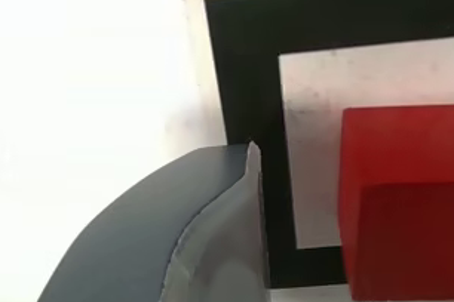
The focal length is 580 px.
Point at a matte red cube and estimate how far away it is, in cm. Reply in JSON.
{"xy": [432, 179], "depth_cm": 13.8}
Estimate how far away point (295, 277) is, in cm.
20.8
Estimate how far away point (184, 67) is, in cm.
16.2
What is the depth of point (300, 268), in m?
0.206
